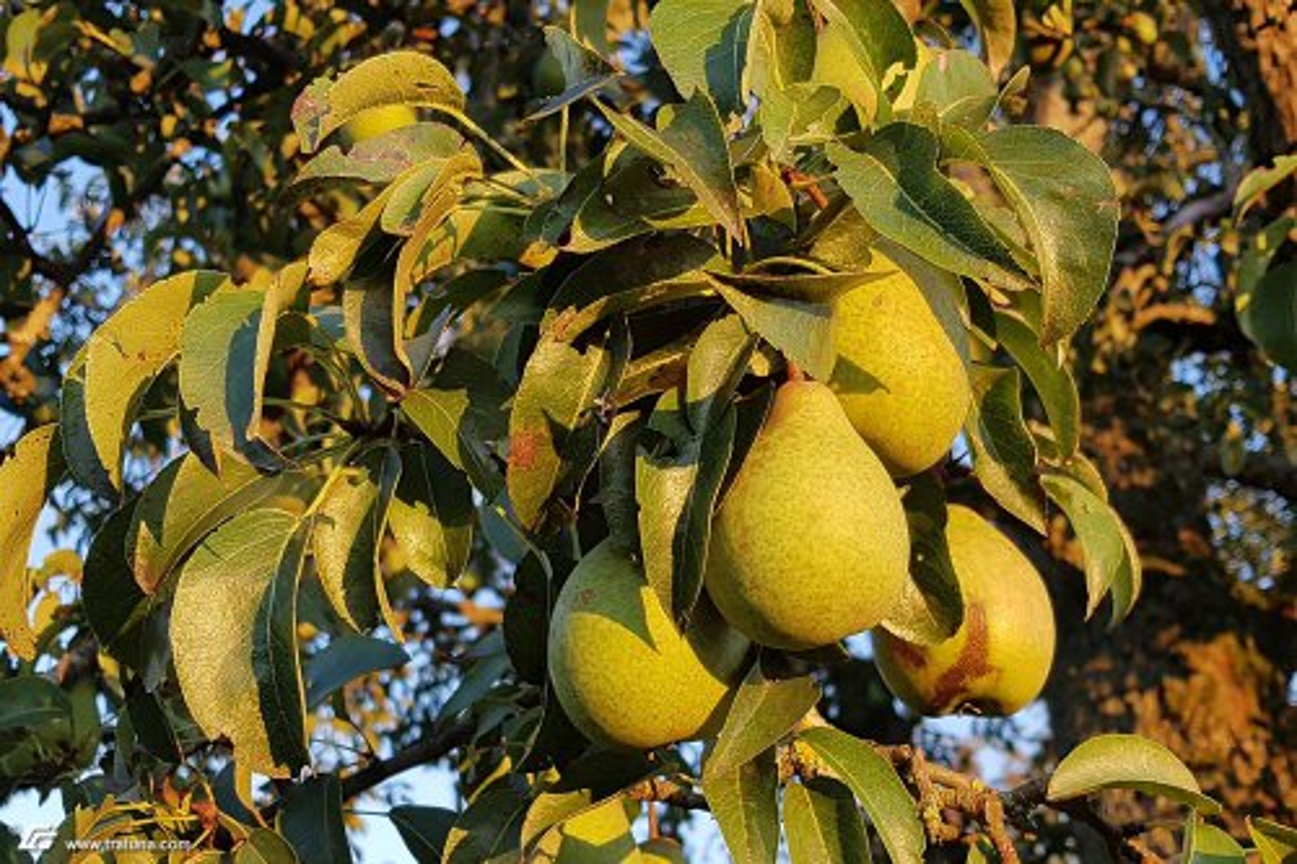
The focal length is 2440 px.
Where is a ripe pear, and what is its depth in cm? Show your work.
Position in the image: (808, 530)
Opposite edges: (800, 649), (815, 382)
Apparent span = √((815 − 800)² + (649 − 382)²) = 267 px
Real span ≈ 8.8 cm
Depth = focal length × real span / apparent span = 2440 × 8.8 / 267 = 80.4 cm
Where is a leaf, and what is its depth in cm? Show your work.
Position in the image: (242, 639)
Opposite edges: (237, 517), (252, 769)
Apparent span = √((252 − 237)² + (769 − 517)²) = 252 px
Real span ≈ 9.1 cm
Depth = focal length × real span / apparent span = 2440 × 9.1 / 252 = 88.1 cm
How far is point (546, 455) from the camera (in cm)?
85.8
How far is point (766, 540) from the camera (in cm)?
80.1
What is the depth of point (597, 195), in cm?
82.7
